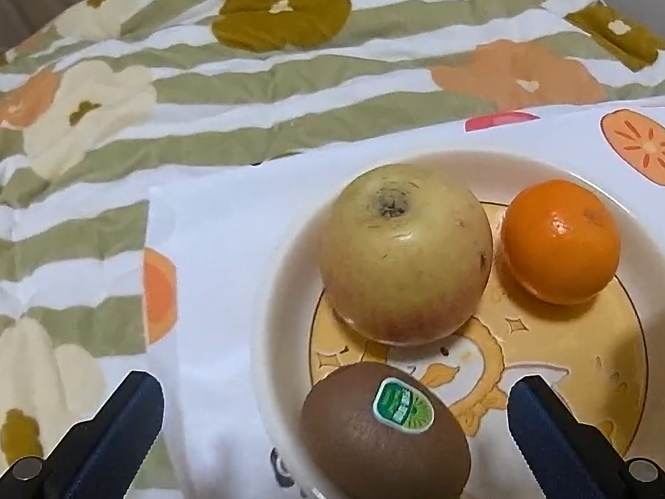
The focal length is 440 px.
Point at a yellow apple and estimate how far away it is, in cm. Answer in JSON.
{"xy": [405, 238], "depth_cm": 14.5}
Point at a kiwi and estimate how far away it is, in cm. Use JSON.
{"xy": [389, 444], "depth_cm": 12.4}
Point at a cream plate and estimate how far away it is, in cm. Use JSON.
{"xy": [611, 358], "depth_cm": 17.1}
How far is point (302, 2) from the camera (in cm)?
70.8
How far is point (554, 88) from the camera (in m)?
0.576
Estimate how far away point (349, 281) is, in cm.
15.5
